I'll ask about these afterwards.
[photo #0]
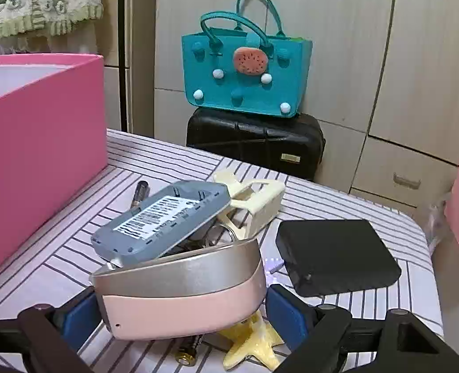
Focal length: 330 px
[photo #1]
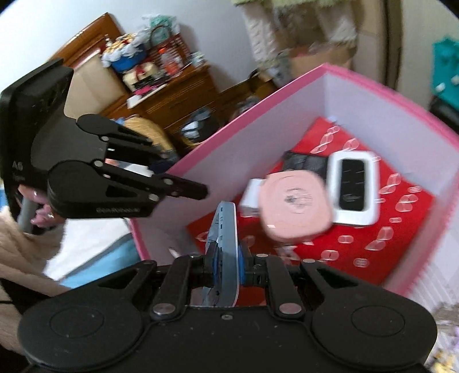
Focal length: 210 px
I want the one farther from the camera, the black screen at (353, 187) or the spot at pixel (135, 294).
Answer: the black screen at (353, 187)
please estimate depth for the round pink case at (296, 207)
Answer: 20.7 cm
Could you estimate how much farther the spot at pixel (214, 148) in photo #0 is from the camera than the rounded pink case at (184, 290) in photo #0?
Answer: 75.7 cm
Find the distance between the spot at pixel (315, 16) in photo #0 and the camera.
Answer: 83.9 cm
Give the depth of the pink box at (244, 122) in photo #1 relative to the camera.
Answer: 21.4 cm
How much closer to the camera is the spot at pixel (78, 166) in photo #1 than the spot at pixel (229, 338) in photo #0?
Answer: 3.6 cm
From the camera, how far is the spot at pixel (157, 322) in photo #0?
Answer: 10.6 cm
